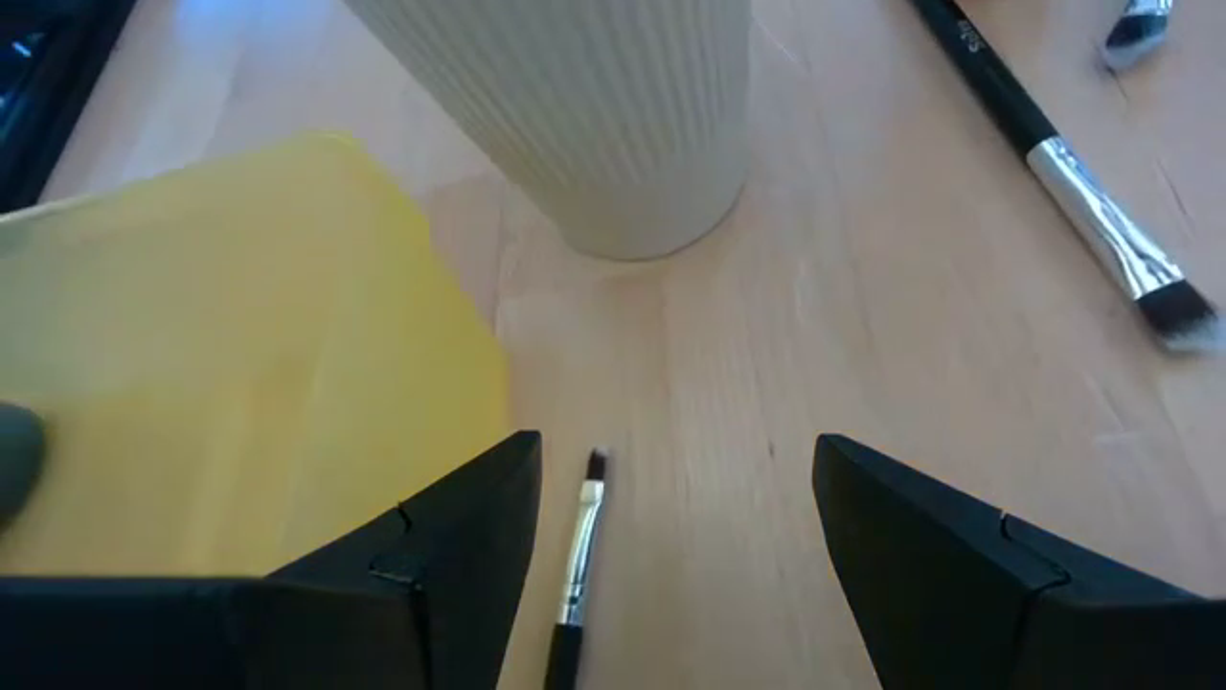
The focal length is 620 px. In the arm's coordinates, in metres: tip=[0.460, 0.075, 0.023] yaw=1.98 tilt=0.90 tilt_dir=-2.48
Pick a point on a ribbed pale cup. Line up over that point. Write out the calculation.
Ribbed pale cup: at (573, 115)
Going straight down, the gripper lands at: (706, 500)
Gap right in the picture ≈ -0.008 m
Gap up in the picture ≈ 0.055 m
Picture right, in the arm's axes = (cos(yaw), sin(yaw)) = (cos(1.98), sin(1.98)) = (-0.398, 0.917)
Picture up, in the arm's axes = (-sin(yaw), cos(yaw)) = (-0.917, -0.398)
Move = gap right · picture right + gap up · picture up = -0.008 · (-0.398, 0.917) + 0.055 · (-0.917, -0.398) = (-0.047, -0.029) m
New position = tip + move = (0.460, 0.075) + (-0.047, -0.029) = (0.413, 0.046) m
Distance to move = √((-0.047)² + (-0.029)²) = 0.055 m
Lined up before the move (within 0.02 m)? 0.055 ≥ 0.02, so no
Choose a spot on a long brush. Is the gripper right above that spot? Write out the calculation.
Long brush: at (1073, 173)
Going straight down, the gripper lands at: (706, 500)
Gap right in the picture ≈ 0.086 m
Gap up in the picture ≈ 0.061 m
Picture right, in the arm's axes = (cos(yaw), sin(yaw)) = (cos(1.98), sin(1.98)) = (-0.398, 0.917)
Picture up, in the arm's axes = (-sin(yaw), cos(yaw)) = (-0.917, -0.398)
Move = gap right · picture right + gap up · picture up = 0.086 · (-0.398, 0.917) + 0.061 · (-0.917, -0.398) = (-0.090, 0.055) m
New position = tip + move = (0.460, 0.075) + (-0.090, 0.055) = (0.370, 0.130) m
Distance to move = √((-0.090)² + 0.055²) = 0.105 m
Lined up (within 0.02 m)? 0.105 ≥ 0.02, so no
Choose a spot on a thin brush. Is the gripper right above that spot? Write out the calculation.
Thin brush: at (581, 547)
Going straight down, the gripper lands at: (706, 500)
Gap right in the picture ≈ -0.027 m
Gap up in the picture ≈ -0.008 m
Picture right, in the arm's axes = (cos(yaw), sin(yaw)) = (cos(1.98), sin(1.98)) = (-0.398, 0.917)
Picture up, in the arm's axes = (-sin(yaw), cos(yaw)) = (-0.917, -0.398)
Move = gap right · picture right + gap up · picture up = -0.027 · (-0.398, 0.917) + (-0.008) · (-0.917, -0.398) = (0.018, -0.022) m
New position = tip + move = (0.460, 0.075) + (0.018, -0.022) = (0.478, 0.053) m
Distance to move = √(0.018² + (-0.022)²) = 0.028 m
Lined up (within 0.02 m)? 0.028 ≥ 0.02, so no
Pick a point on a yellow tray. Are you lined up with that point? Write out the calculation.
Yellow tray: at (228, 365)
Going straight down, the gripper lands at: (706, 500)
Gap right in the picture ≈ -0.142 m
Gap up in the picture ≈ 0.052 m
Picture right, in the arm's axes = (cos(yaw), sin(yaw)) = (cos(1.98), sin(1.98)) = (-0.398, 0.917)
Picture up, in the arm's axes = (-sin(yaw), cos(yaw)) = (-0.917, -0.398)
Move = gap right · picture right + gap up · picture up = -0.142 · (-0.398, 0.917) + 0.052 · (-0.917, -0.398) = (0.009, -0.151) m
New position = tip + move = (0.460, 0.075) + (0.009, -0.151) = (0.469, -0.076) m
Distance to move = √(0.009² + (-0.151)²) = 0.151 m
Lined up (within 0.02 m)? 0.151 ≥ 0.02, so no
